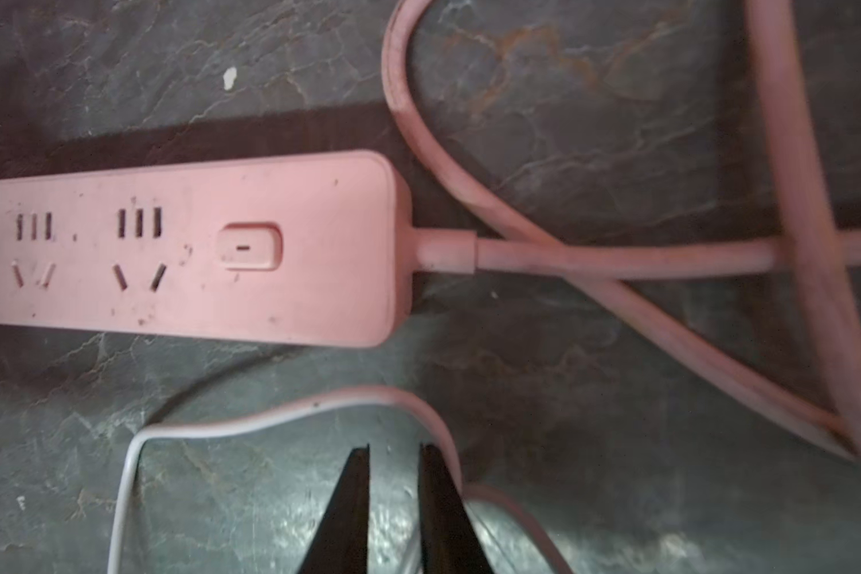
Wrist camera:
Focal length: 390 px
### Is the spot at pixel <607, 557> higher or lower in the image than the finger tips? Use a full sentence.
In the image, the spot at pixel <607, 557> appears lower than the finger tips.

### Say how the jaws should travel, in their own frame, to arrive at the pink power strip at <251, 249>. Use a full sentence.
Relative to the gripper's fingertips, the pink power strip at <251, 249> is positioned 35 mm left, 45 mm up and 25 mm forward.

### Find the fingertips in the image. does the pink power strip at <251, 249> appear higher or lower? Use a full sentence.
In the image, the pink power strip at <251, 249> appears higher than the fingertips.

